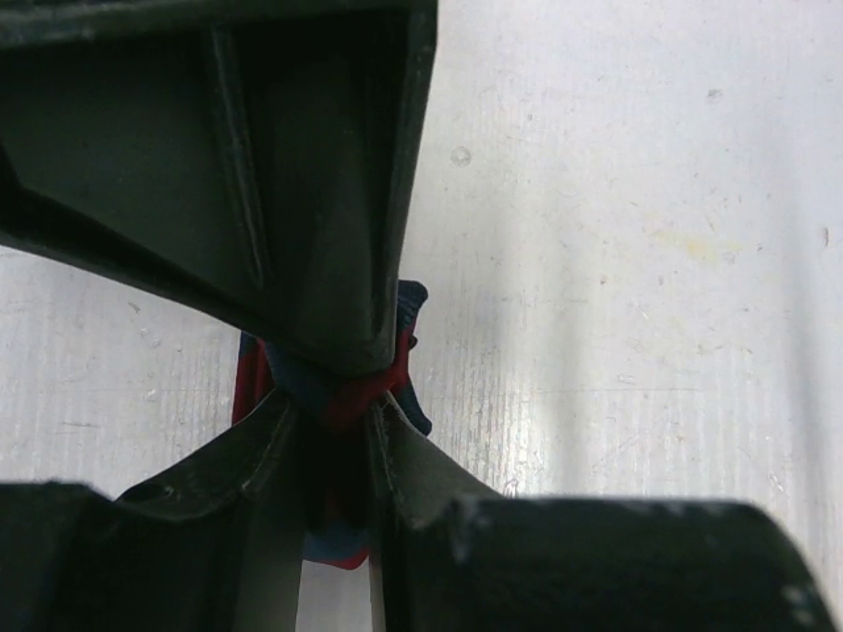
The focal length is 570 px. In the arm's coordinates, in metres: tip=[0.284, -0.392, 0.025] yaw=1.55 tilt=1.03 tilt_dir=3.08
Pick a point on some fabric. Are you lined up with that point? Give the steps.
Fabric: at (329, 395)
Spot straight below the gripper: (336, 387)
Gap right in the picture: about -0.002 m
Gap up in the picture: about -0.003 m
Picture right, in the arm's axes = (cos(yaw), sin(yaw)) = (cos(1.55), sin(1.55)) = (0.021, 1.000)
Picture up, in the arm's axes = (-sin(yaw), cos(yaw)) = (-1.000, 0.021)
Move = gap right * picture right + gap up * picture up = -0.002 * (0.021, 1.000) + (-0.003) * (-1.000, 0.021) = (0.003, -0.002) m
Goal = tip + move = (0.284, -0.392) + (0.003, -0.002) = (0.287, -0.394) m
Distance to move = sqrt(0.003^2 + (-0.002)^2) = 0.004 m
Lined up (within 0.02 m)? 0.004 < 0.02, so yes
